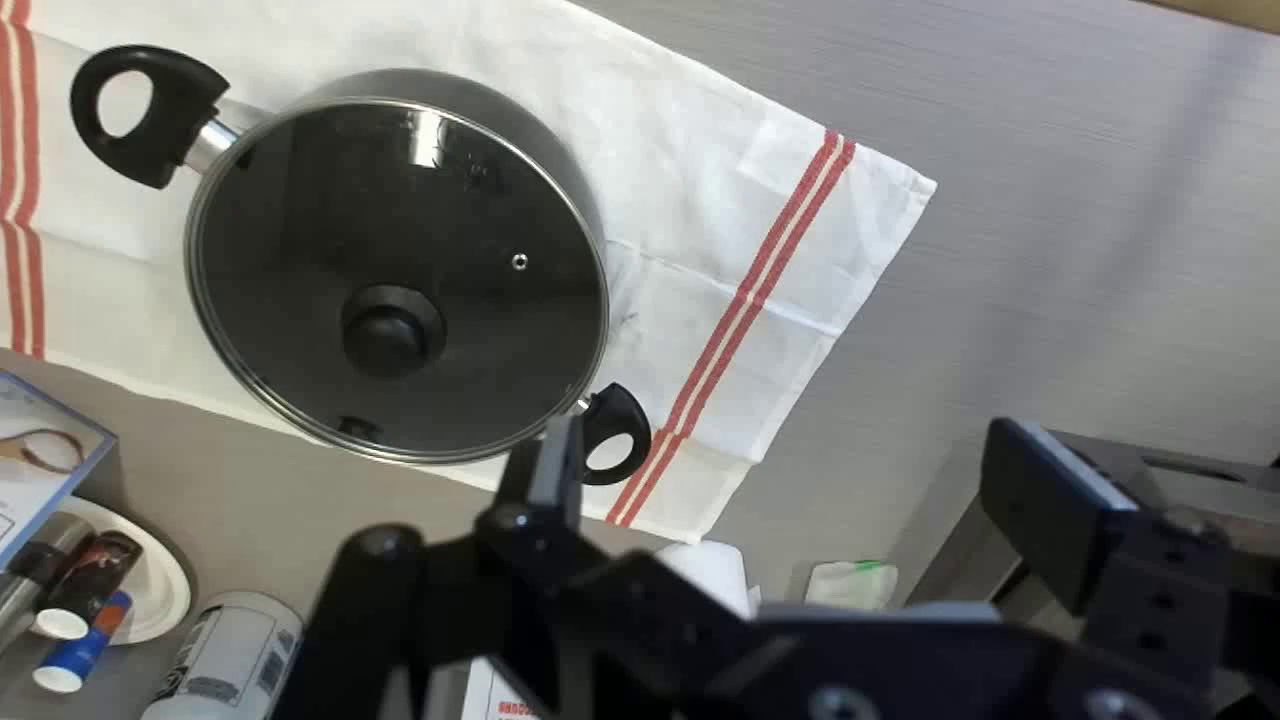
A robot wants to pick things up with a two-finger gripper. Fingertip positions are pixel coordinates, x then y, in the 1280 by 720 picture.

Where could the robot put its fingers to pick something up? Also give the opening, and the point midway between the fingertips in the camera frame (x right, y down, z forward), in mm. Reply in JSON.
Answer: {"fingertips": [[344, 271], [450, 368]], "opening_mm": 80, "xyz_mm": [-139, -24, 422]}

